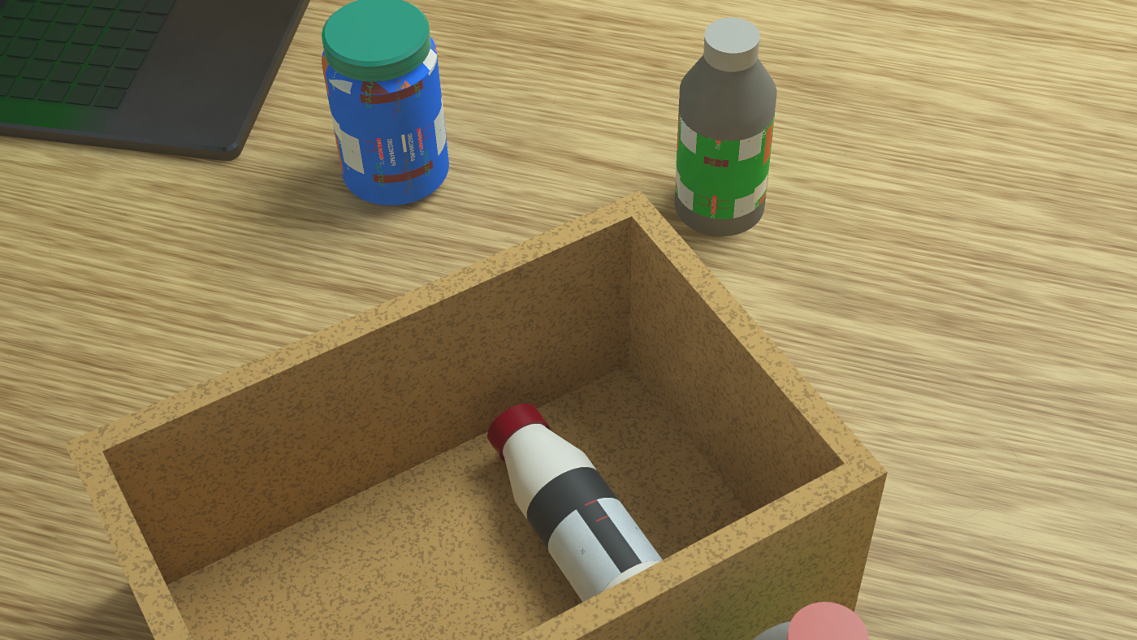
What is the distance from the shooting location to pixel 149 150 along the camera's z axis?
0.973 metres

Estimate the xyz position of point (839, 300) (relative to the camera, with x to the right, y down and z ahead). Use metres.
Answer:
(0.155, -0.011, 0.885)

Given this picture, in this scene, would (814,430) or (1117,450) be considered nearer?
(814,430)

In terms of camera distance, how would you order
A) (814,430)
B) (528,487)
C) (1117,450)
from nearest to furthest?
1. (814,430)
2. (528,487)
3. (1117,450)

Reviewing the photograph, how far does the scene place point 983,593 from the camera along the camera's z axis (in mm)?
761

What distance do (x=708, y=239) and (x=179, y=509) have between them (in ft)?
1.158

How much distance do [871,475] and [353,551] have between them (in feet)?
0.888

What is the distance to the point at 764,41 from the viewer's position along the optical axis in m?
1.034

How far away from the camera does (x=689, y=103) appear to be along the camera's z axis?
858 mm

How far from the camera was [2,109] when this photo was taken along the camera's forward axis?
0.989 meters

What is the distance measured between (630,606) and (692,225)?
1.138 ft

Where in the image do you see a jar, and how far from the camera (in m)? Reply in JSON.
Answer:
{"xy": [385, 101], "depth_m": 0.871}

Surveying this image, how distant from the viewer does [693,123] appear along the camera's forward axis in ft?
2.829

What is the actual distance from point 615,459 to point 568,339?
68mm

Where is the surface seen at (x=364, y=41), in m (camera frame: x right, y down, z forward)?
(-0.114, -0.156, 0.865)

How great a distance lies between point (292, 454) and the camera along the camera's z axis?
2.469 feet

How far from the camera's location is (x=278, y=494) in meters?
0.768

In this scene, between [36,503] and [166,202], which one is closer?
[36,503]
